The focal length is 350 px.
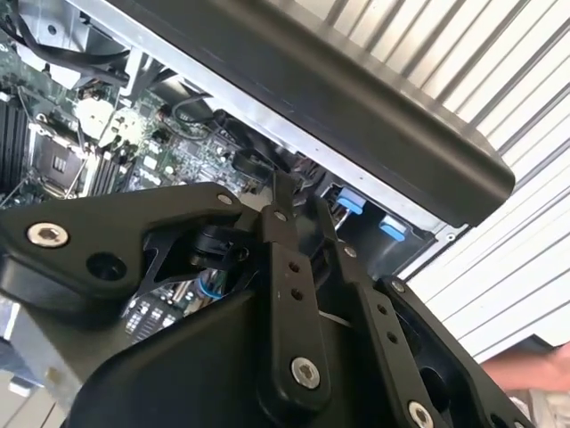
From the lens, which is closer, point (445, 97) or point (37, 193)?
point (445, 97)

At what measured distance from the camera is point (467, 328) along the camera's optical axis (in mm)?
449

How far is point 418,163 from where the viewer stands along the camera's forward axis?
0.18 m

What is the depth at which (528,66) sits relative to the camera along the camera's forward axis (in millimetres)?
281

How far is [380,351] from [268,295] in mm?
28

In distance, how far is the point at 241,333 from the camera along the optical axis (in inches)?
2.97

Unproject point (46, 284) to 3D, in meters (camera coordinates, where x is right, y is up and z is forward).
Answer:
(-0.043, -0.013, 0.063)

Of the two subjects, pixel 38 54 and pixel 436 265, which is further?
pixel 436 265

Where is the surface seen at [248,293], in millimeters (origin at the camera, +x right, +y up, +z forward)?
(-9, -20, 87)

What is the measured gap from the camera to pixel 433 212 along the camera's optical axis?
18.9 cm

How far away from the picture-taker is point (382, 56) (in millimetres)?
299

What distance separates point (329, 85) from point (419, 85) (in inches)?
6.95

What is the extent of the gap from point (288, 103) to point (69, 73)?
0.626 feet

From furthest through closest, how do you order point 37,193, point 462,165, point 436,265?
point 37,193 > point 436,265 > point 462,165

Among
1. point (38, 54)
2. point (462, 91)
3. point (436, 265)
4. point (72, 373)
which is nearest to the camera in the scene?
point (72, 373)

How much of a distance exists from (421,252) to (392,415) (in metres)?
0.16

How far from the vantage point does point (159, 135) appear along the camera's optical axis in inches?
14.29

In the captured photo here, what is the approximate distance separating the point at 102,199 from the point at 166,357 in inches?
1.66

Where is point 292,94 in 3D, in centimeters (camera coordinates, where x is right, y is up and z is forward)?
(0.4, 5.7, 17.0)

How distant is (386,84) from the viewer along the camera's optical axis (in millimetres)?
171

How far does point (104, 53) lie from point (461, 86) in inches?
11.37

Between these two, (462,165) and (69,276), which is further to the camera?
(462,165)

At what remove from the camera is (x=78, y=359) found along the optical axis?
2.45 inches
